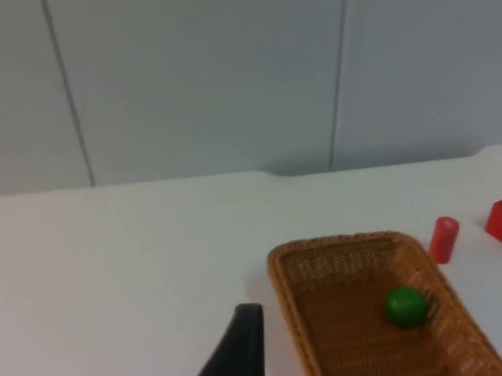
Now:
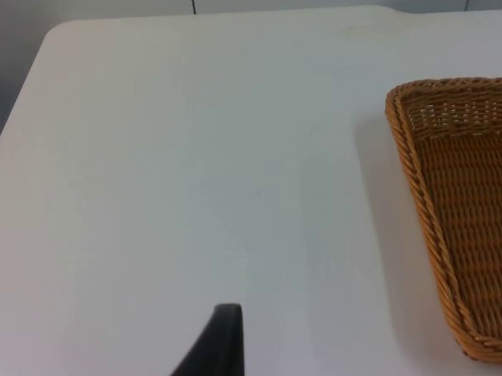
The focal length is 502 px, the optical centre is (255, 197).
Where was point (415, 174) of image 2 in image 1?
[296, 327]
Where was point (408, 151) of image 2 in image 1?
[289, 306]
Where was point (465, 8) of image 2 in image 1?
[330, 168]
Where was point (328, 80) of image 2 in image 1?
[219, 241]
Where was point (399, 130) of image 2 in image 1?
[280, 287]
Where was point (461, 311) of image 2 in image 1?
out of view
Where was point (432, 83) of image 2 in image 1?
[304, 243]
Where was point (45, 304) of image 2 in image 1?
out of view
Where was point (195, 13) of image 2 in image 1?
[94, 186]
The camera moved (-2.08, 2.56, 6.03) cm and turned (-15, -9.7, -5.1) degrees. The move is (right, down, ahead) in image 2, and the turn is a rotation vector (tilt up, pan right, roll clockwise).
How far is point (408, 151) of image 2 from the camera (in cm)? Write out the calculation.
In image 1: (289, 306)
Lens distortion: small
Corrected for the turn = (289, 306) rotated by (15, 9.7, 5.1) degrees = (371, 180)
Parallax in x = 371 - 408 = -37 px
Pixels from centre = 371 - 255 = 116 px
Depth = (focal length * move right - pixels from centre * move ahead) / parallax = (502 * (-2.08) - 116 * 6.03) / (-37) = (-1044.16 - 699.48) / (-37) = -1743.64 / (-37) = 47.1 cm
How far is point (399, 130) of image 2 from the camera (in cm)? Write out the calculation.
In image 1: (280, 287)
Lens distortion: small
Corrected for the turn = (280, 287) rotated by (15, 9.7, 5.1) degrees = (364, 161)
Parallax in x = 364 - 399 = -35 px
Pixels from centre = 364 - 255 = 109 px
Depth = (focal length * move right - pixels from centre * move ahead) / parallax = (502 * (-2.08) - 109 * 6.03) / (-35) = (-1044.16 - 657.27) / (-35) = -1701.43 / (-35) = 48.6 cm
